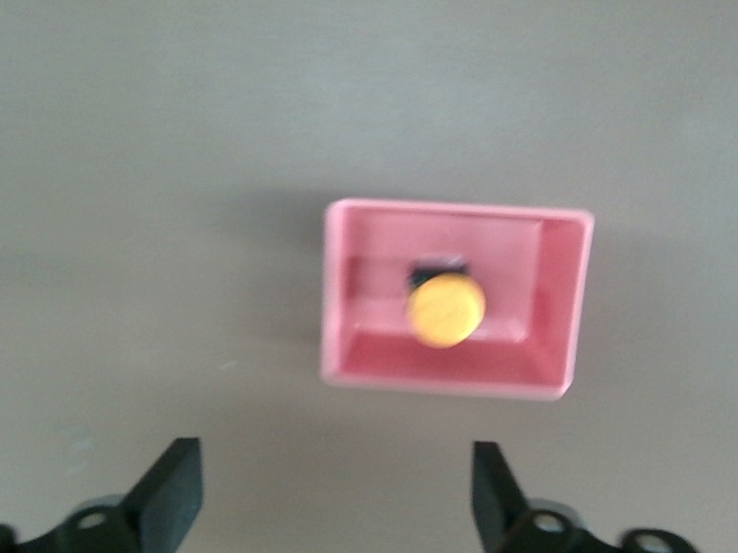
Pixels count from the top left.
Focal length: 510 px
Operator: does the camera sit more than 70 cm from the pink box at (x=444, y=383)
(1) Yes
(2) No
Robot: (2) No
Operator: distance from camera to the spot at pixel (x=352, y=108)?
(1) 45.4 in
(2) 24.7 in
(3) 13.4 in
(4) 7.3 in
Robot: (3) 13.4 in
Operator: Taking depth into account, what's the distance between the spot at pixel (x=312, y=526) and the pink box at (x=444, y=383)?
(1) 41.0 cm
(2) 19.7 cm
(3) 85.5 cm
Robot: (2) 19.7 cm
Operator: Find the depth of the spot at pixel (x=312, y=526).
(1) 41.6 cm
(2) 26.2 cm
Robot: (1) 41.6 cm
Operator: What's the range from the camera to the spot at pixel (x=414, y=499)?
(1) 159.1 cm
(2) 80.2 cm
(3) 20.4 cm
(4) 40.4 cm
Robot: (4) 40.4 cm
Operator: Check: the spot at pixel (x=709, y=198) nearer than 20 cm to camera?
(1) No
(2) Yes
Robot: (1) No
